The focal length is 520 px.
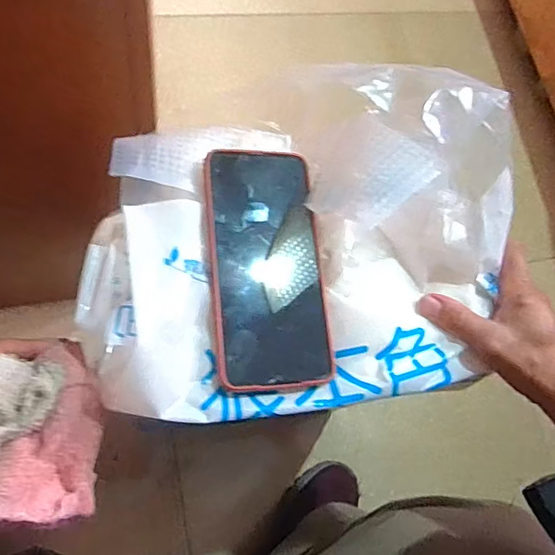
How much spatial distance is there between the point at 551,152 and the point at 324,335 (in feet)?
3.131

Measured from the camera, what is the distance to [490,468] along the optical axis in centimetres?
82.6

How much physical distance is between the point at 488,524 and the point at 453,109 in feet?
1.054

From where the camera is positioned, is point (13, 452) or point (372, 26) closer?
point (13, 452)

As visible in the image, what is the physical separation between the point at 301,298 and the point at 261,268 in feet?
0.111

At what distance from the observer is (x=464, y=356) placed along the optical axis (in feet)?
1.221

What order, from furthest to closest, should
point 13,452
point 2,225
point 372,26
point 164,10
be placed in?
point 372,26, point 164,10, point 2,225, point 13,452

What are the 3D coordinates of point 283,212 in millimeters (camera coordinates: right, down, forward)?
(4, -47, 371)

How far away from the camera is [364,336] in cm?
35.4

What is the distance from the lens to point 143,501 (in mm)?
727

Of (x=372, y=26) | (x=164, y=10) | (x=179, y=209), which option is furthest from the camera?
(x=372, y=26)

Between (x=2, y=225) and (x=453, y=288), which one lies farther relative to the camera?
(x=2, y=225)

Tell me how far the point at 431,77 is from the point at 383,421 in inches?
25.04

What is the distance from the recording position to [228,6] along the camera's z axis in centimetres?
102.9

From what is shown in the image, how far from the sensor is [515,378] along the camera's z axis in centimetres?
35.6

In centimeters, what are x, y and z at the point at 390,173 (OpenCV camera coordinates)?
(6.4, -5.9, 29.5)

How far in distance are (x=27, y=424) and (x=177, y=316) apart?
106mm

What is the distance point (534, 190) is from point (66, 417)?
100.9cm

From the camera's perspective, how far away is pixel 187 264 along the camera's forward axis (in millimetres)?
328

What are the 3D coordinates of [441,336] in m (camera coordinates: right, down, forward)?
(0.118, 0.042, 0.373)

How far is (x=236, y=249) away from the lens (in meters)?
0.352

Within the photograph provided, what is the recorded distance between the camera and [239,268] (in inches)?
13.72

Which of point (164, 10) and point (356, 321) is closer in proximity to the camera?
point (356, 321)
